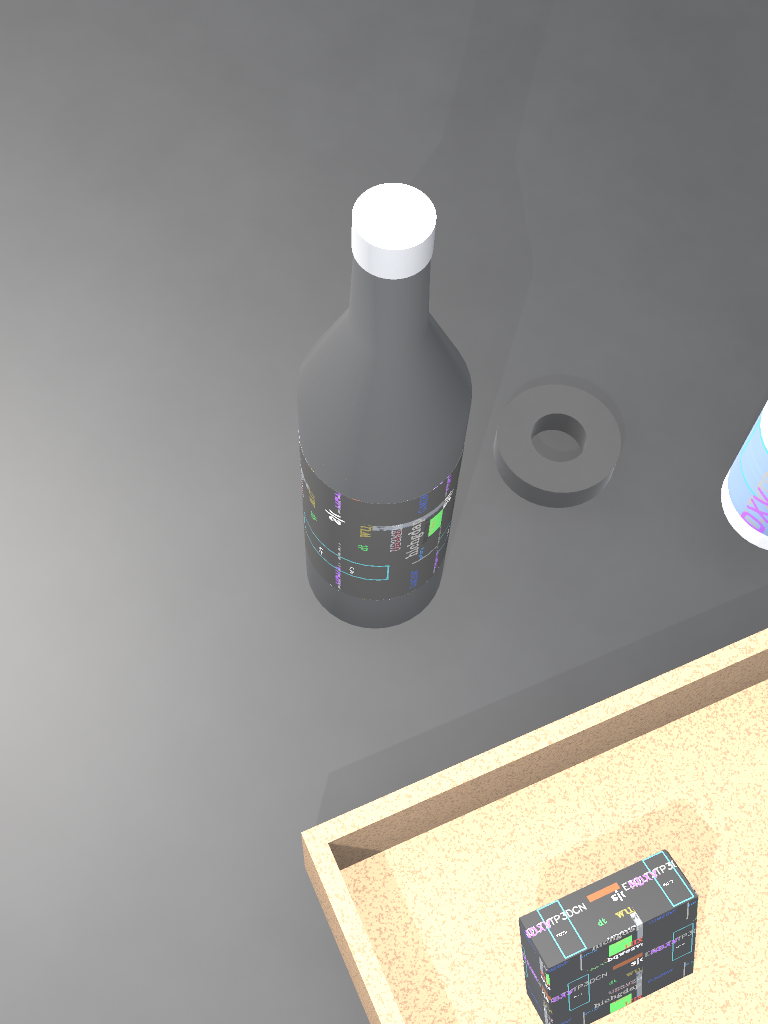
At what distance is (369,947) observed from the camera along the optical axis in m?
0.577

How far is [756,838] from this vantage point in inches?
26.61

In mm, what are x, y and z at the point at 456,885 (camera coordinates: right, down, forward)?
(36, 186, 661)

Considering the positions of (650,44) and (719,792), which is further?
(650,44)

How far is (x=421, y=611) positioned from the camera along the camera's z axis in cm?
72.9

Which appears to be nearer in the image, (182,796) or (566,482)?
(182,796)

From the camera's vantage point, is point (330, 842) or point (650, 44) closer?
point (330, 842)

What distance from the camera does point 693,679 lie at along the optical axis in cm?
63.7

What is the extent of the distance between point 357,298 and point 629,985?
34.4 centimetres

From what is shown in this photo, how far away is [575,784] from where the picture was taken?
0.686m

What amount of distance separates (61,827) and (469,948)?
212 millimetres

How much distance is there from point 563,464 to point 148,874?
31.4cm

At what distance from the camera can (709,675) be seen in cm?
64.0

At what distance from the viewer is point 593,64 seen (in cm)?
91.4

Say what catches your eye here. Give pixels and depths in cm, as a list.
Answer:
- box (610, 942): 58.2 cm
- bottle (382, 424): 54.4 cm

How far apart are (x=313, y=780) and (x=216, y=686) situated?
0.239 ft

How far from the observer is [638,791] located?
0.685 metres

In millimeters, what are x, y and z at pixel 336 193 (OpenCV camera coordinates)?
(-31, -205, 857)
